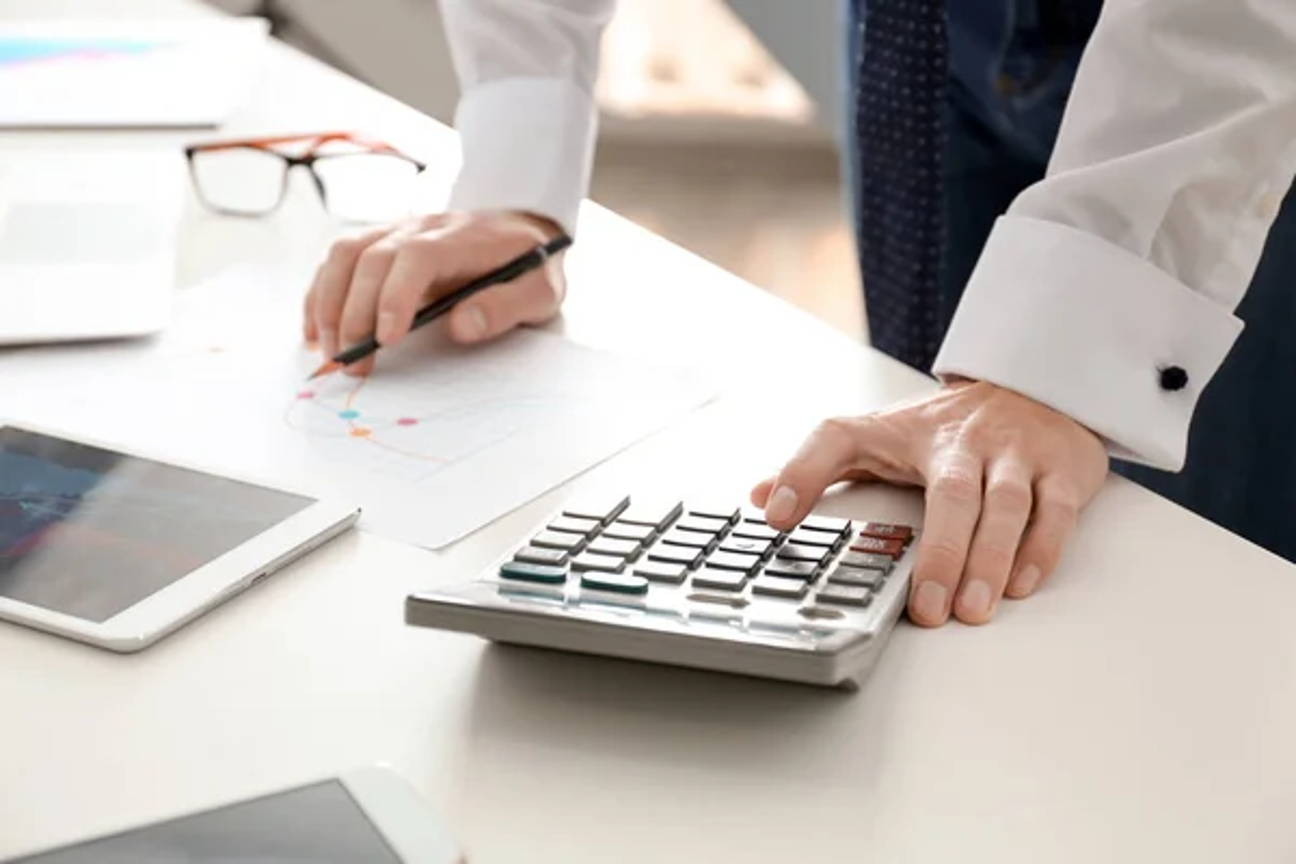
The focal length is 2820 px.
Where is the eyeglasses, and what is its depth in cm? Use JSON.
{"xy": [327, 165], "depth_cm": 154.7}
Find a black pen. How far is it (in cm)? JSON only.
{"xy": [454, 299], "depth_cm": 131.0}
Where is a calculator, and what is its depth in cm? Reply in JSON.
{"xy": [690, 590], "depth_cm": 100.9}
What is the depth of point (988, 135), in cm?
164.5
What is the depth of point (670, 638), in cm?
97.4
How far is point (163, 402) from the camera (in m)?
1.231
